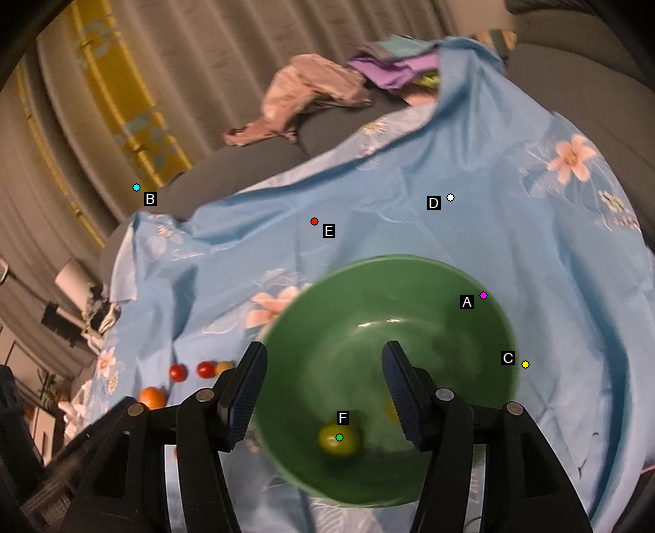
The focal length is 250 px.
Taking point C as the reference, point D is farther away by 0.216m.
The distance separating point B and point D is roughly 1.175m.
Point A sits 0.168m from the camera.
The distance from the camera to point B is 0.823m.
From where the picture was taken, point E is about 0.474m away.
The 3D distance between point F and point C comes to 0.180m.
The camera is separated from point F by 0.172m.
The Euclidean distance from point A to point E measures 0.361m.
